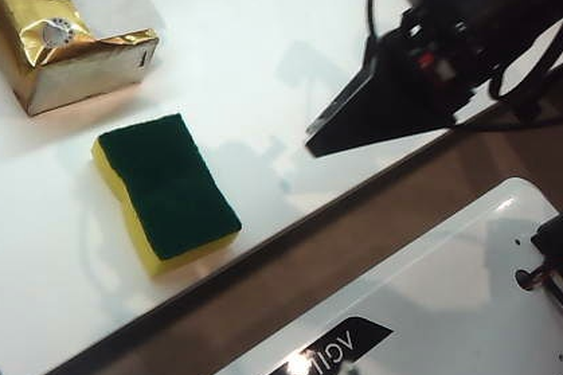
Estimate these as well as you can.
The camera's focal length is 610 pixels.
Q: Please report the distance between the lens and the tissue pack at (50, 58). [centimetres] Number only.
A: 41.3
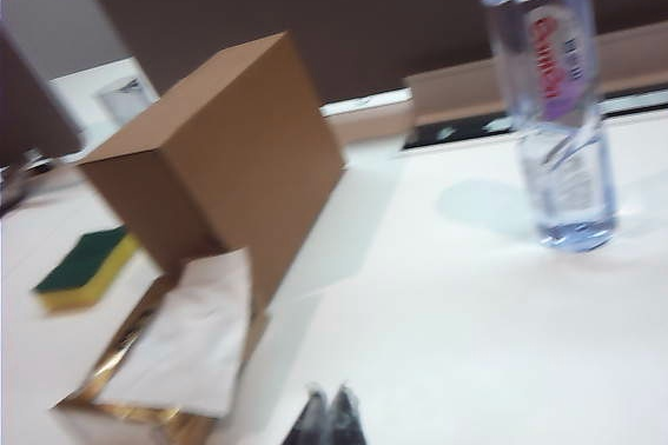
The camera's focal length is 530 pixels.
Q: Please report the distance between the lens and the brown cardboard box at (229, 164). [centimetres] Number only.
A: 45.5
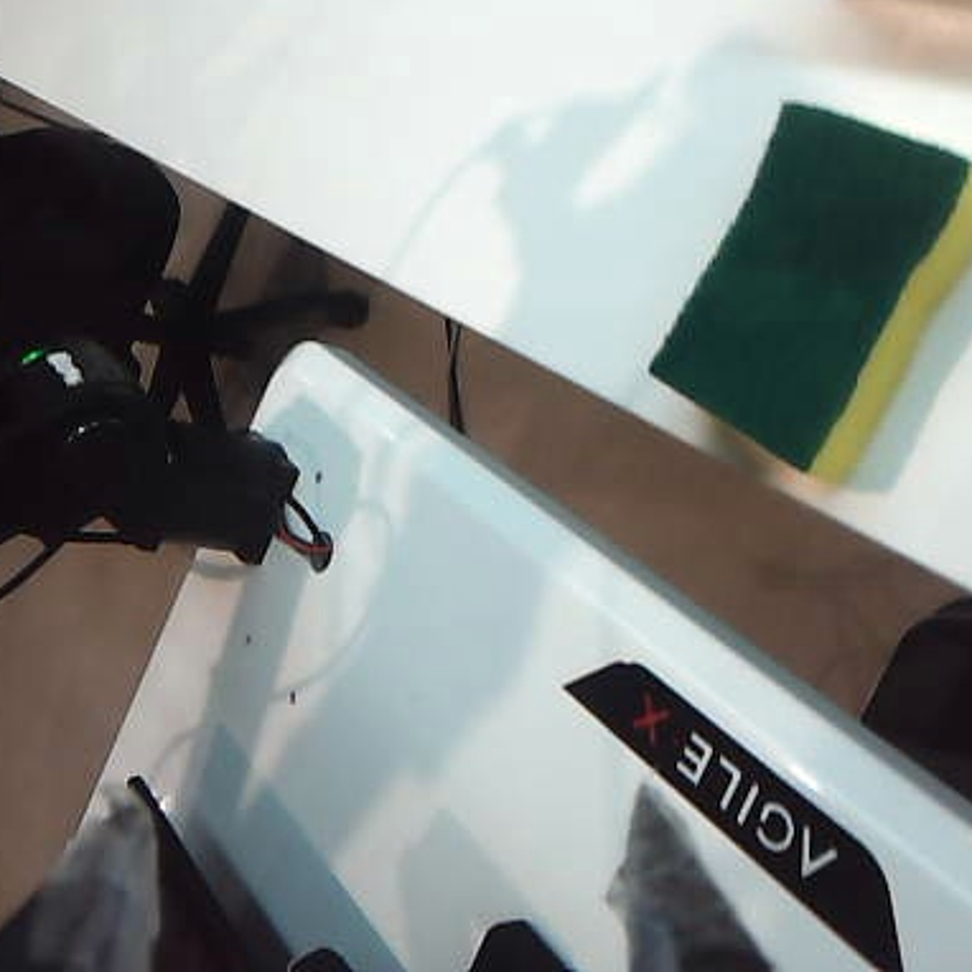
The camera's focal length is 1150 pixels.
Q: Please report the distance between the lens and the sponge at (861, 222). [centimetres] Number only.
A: 34.7
